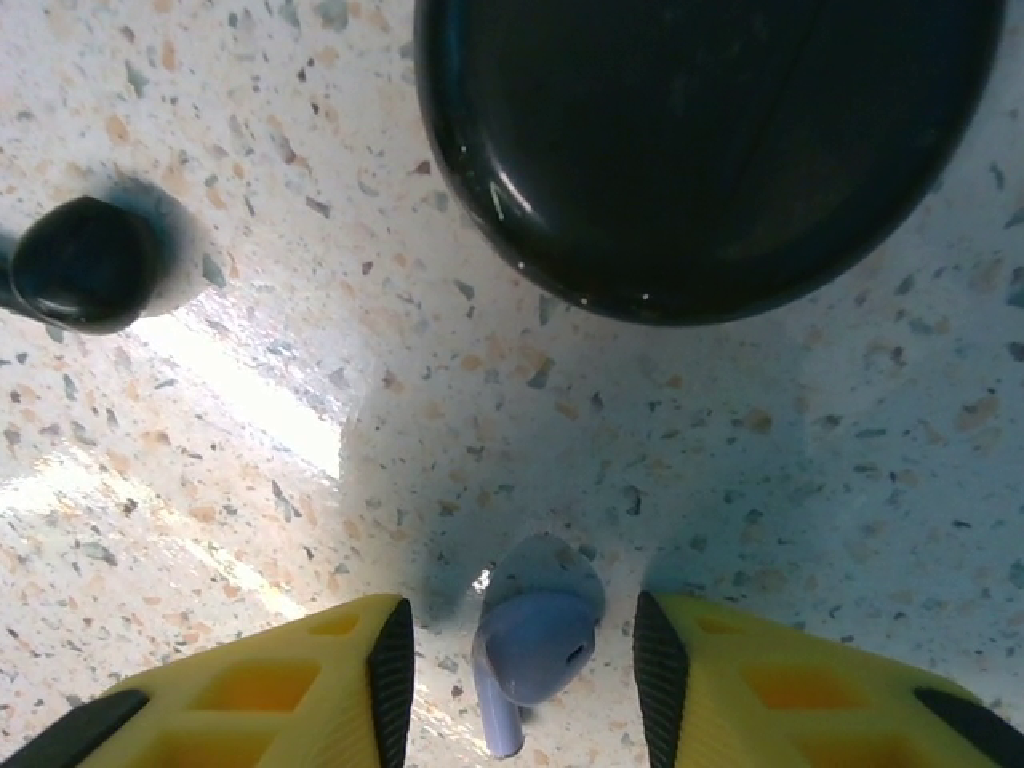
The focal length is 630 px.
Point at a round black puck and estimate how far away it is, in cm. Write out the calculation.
Position in the image: (704, 144)
Opposite edges: (439, 163), (948, 163)
Apparent span = 948 - 439 = 509 px
Physical span ≈ 4.5 cm
Distance from the camera = focal length · physical span / apparent span = 630 · 4.5 / 509 = 5.6 cm
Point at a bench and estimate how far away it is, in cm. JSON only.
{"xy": [242, 402], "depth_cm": 8.8}
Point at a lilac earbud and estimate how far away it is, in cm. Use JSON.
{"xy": [536, 632], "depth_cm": 8.8}
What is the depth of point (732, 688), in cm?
6.2
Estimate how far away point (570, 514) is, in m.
0.088
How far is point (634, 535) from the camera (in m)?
0.088
